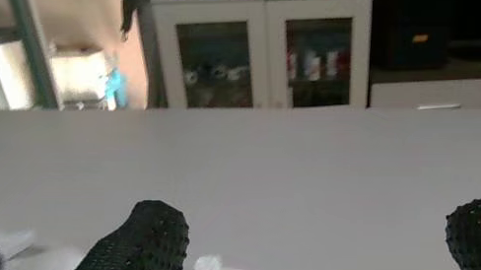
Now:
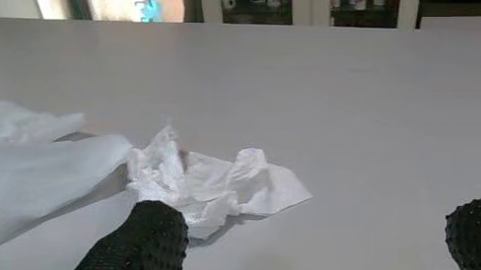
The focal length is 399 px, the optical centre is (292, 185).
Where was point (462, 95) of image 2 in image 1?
[403, 179]
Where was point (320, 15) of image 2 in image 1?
[278, 86]
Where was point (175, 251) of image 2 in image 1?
on the gripper
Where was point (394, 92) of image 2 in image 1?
[342, 179]
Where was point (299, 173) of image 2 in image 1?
out of view
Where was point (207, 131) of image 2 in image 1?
hidden
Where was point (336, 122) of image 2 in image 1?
[289, 216]
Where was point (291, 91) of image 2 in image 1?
[248, 183]
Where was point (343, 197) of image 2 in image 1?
out of view
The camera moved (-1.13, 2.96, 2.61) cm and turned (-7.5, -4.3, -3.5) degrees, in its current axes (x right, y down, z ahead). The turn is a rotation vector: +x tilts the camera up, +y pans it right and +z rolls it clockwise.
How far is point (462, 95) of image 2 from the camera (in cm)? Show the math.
Same point in image 1: (403, 179)
Lens distortion: small
With the camera's turn undone = (403, 179) rotated by (7.5, 4.3, 3.5) degrees = (439, 134)
Shift in y = 134 - 95 = 39 px
Pixels from centre = 134 - 185 = -51 px
Depth = (focal length · move down - pixels from centre · move ahead) / shift = (399 · 2.96 - (-51) · 2.61) / 39 = (1181.04 - (-133.11)) / 39 = 1314.15 / 39 = 33.7 cm
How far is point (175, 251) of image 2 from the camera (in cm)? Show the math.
Same point in image 1: it moves with the camera, so can't triangulate
Depth ≈ 9.3 cm
